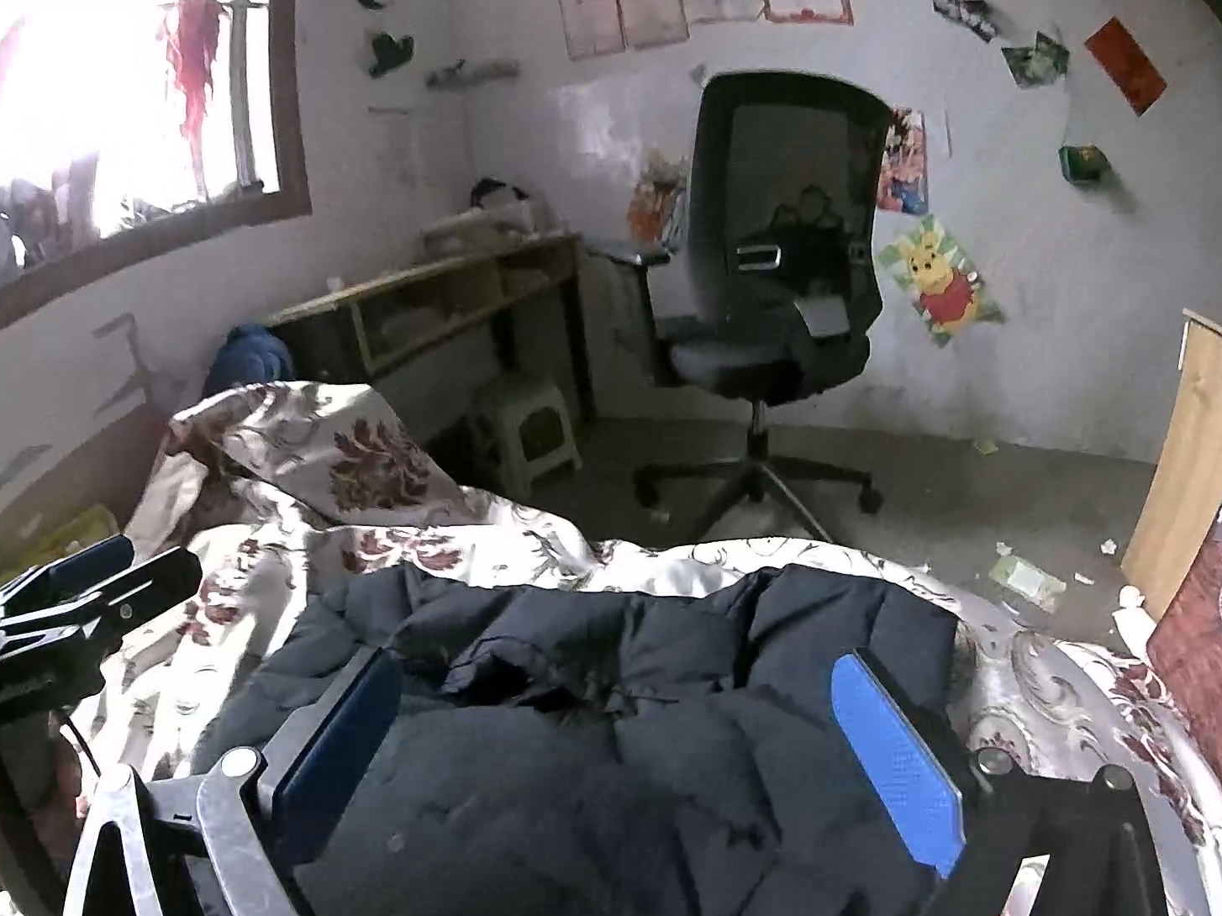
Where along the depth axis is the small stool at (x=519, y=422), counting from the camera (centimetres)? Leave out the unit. 149.3
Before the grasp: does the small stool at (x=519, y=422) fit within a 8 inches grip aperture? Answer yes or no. No
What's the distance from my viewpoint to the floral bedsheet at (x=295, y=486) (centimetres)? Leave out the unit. 54.4
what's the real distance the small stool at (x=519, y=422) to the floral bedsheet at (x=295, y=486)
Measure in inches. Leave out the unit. 38.6
